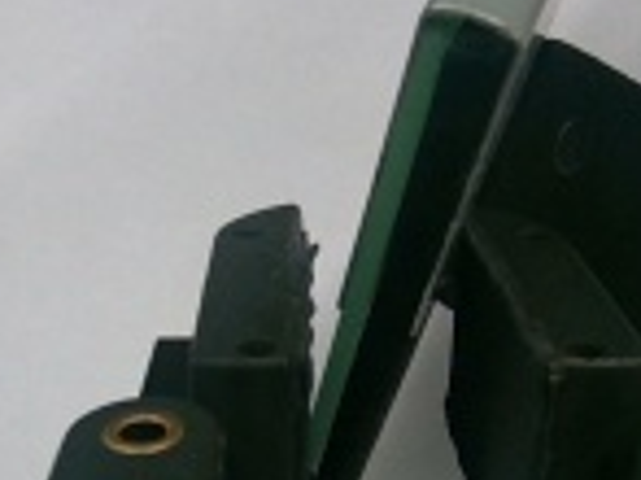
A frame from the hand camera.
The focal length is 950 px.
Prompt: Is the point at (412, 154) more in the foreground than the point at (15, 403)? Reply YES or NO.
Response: YES

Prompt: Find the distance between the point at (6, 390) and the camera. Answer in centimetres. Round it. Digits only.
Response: 24

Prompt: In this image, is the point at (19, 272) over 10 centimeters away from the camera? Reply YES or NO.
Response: YES

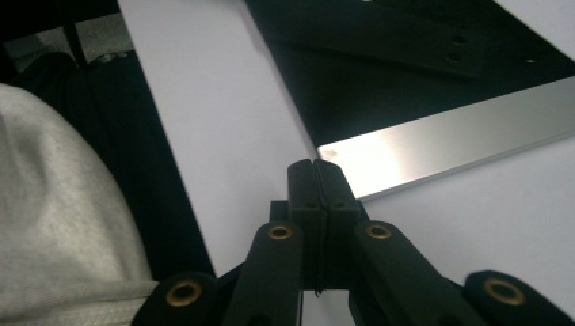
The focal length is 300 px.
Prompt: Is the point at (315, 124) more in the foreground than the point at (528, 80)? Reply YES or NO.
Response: YES

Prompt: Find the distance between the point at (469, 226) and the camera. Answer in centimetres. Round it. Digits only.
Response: 10

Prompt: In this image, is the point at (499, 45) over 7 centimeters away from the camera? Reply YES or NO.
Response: YES

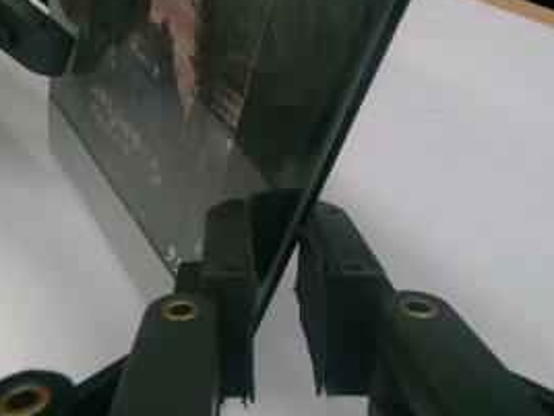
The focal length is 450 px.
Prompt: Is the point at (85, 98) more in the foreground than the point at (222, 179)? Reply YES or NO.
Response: NO

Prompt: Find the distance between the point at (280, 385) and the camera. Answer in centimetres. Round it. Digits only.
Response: 15

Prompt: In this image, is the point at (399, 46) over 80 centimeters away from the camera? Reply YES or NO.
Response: NO

